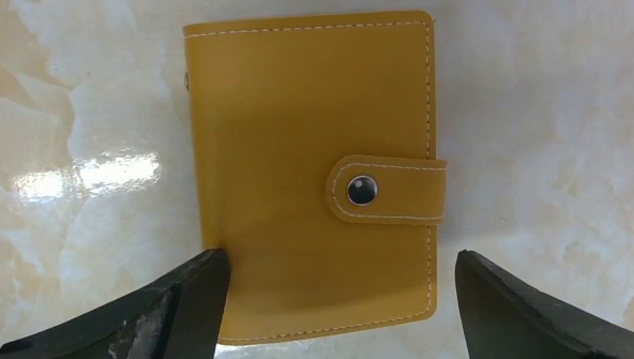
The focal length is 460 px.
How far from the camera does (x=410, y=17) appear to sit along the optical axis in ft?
0.465

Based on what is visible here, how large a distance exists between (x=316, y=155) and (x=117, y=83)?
0.218ft

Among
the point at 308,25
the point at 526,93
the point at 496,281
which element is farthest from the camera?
the point at 526,93

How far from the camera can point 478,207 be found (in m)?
0.172

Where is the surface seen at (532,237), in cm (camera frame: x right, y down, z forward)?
(8.5, 2.3, 17.7)

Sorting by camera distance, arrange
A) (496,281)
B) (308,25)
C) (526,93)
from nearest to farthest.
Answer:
(496,281) → (308,25) → (526,93)

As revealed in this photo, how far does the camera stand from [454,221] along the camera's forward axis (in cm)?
17.2

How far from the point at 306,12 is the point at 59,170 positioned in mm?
94

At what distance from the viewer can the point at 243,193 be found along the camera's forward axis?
0.143 metres

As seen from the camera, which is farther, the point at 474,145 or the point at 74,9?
the point at 474,145

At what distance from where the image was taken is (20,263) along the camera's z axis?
154 millimetres

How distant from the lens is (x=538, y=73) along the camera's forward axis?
0.165m

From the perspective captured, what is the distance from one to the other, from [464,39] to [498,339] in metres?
0.103

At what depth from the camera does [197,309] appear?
0.120 metres

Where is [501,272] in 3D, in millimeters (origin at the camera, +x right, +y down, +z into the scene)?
(47, 24, 115)

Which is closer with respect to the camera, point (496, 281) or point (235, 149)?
point (496, 281)

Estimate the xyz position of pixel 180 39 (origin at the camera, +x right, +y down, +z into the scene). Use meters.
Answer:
(-0.042, -0.044, 0.148)

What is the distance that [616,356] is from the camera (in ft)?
0.207

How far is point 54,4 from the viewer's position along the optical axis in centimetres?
14.2

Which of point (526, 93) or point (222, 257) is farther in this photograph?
point (526, 93)

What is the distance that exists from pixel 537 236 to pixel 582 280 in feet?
0.100

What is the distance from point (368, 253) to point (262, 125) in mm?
53
